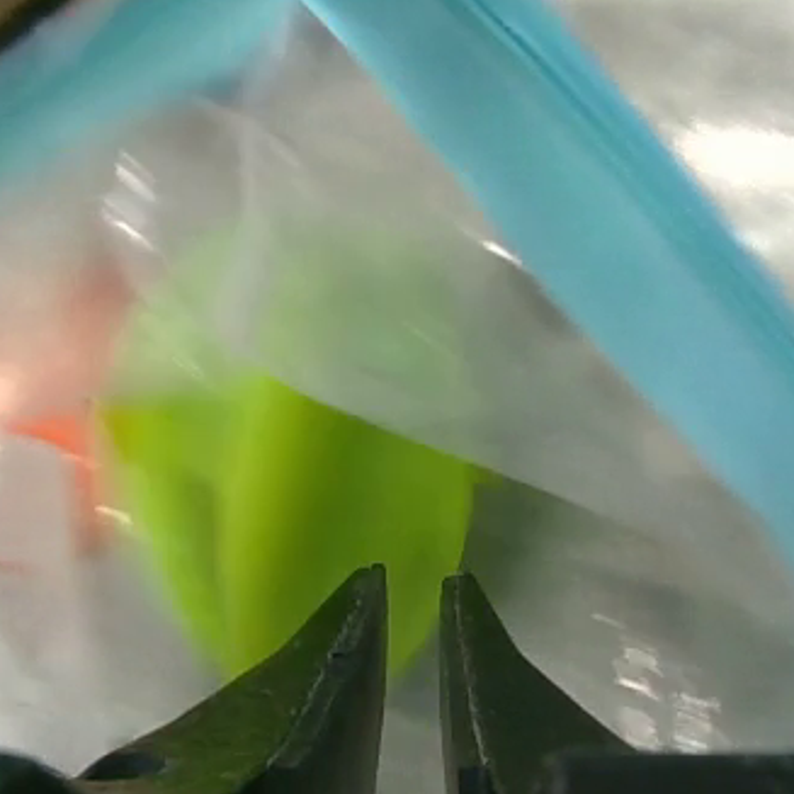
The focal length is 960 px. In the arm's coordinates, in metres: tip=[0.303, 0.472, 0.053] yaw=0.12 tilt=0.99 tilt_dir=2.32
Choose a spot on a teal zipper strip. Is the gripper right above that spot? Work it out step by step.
Teal zipper strip: at (620, 265)
Spot straight below the gripper: (539, 561)
Gap right in the picture ≈ 0.017 m
Gap up in the picture ≈ 0.051 m
Picture right, in the arm's axes = (cos(yaw), sin(yaw)) = (cos(0.12), sin(0.12)) = (0.993, 0.120)
Picture up, in the arm's axes = (-sin(yaw), cos(yaw)) = (-0.120, 0.993)
Move = gap right × picture right + gap up × picture up = 0.017 × (0.993, 0.120) + 0.051 × (-0.120, 0.993) = (0.011, 0.053) m
New position = tip + move = (0.303, 0.472) + (0.011, 0.053) = (0.314, 0.525) m
Length of the move = √(0.011² + 0.053²) = 0.054 m
Lined up (within 0.02 m)? 0.054 ≥ 0.02, so no
